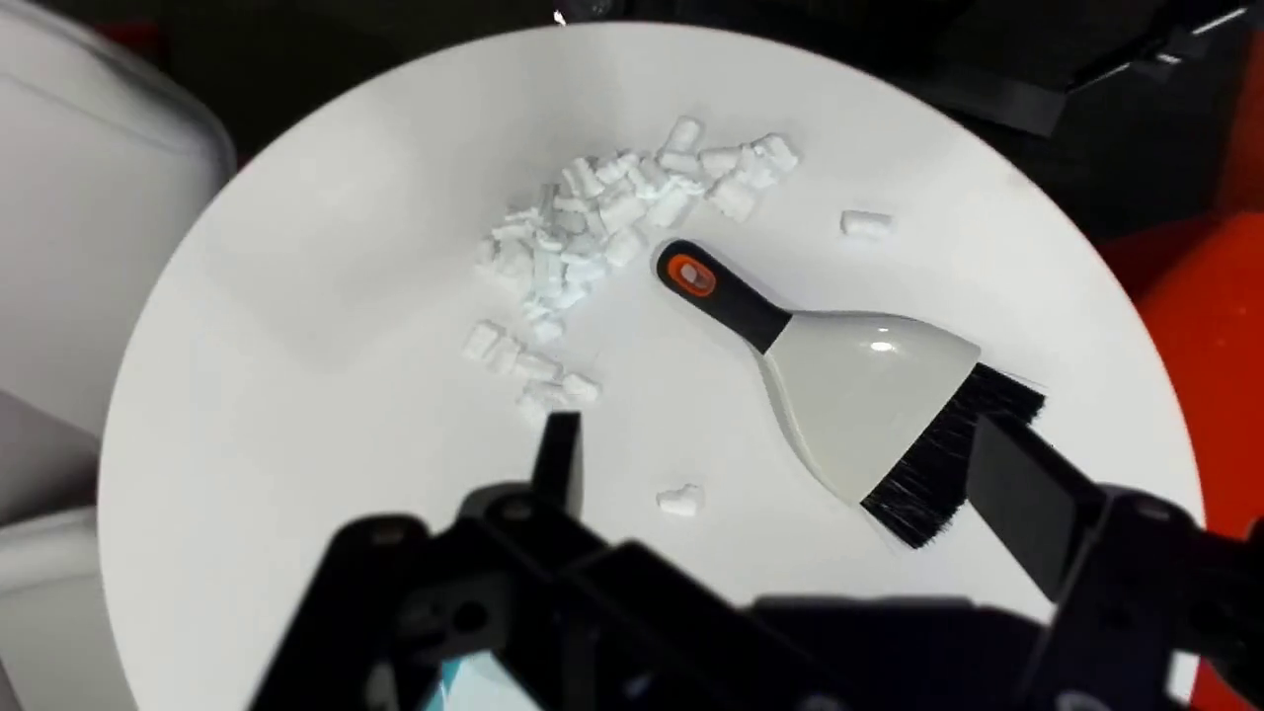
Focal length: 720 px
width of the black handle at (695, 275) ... 1.3 in
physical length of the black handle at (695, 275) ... 4.0 in
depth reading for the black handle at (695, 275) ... 20.5 in
